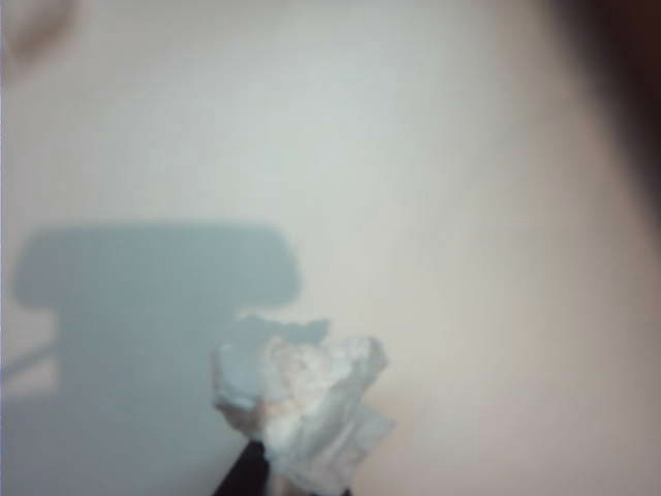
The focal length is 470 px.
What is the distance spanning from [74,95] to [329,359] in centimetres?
11.5

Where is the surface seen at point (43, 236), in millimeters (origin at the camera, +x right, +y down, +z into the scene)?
(-90, -4, 144)

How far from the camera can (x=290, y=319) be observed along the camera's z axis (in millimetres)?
141

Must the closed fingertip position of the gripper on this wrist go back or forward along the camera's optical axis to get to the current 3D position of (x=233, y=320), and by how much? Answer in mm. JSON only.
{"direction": "forward", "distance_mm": 47}

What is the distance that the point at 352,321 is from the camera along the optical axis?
141 mm

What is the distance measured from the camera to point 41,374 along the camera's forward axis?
5.59 inches

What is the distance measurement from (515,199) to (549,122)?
1.00 inches

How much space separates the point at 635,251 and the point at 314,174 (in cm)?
9.9

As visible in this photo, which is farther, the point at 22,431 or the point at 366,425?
the point at 22,431

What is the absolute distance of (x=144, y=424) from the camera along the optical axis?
0.461 feet

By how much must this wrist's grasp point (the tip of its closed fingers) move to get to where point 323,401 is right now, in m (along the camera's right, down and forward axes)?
(0.006, -0.008, -0.003)

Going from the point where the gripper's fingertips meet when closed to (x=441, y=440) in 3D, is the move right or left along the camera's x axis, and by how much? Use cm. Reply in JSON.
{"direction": "right", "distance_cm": 3.9}

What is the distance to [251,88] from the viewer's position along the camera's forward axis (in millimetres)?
144

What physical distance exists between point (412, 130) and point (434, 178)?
0.052 feet

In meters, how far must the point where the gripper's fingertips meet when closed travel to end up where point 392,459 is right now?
0.06

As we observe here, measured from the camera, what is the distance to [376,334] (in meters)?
0.14

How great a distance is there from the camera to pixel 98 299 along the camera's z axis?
143 mm

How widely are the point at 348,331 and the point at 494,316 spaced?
0.144 feet

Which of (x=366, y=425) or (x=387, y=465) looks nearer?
(x=366, y=425)

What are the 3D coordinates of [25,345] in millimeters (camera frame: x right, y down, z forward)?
(-95, 29, 142)

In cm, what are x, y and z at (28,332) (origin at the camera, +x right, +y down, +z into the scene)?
(-9.4, 2.5, 14.3)

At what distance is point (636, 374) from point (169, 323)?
140mm

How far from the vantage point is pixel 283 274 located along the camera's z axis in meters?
0.14

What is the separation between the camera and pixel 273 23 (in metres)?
0.14
